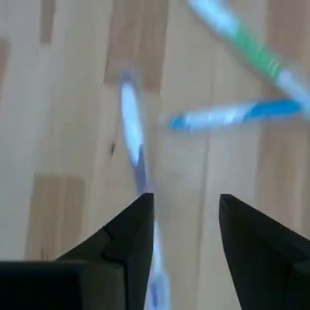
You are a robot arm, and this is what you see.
how far to strafe and how far to raise or lower to aim at the blue toothbrush at 255,112
Use cm. Roughly is fine. Translate 7 cm right and 1 cm up.
How far in front of the tool tip does the green toothbrush at 263,60 sit along the tool axis, ignoring sideways offset? Use cm. Roughly is fine. 16 cm in the pointing direction.
What two moves in the plane perpendicular to the gripper's axis would put the TCP in line with the green toothbrush at 263,60? Use cm. Roughly is fine. That's 8 cm right and 5 cm up.
how far do I still have to push forward to be even with the blue toothbrush at 255,112
Use cm. Roughly is fine. Looks like 14 cm.
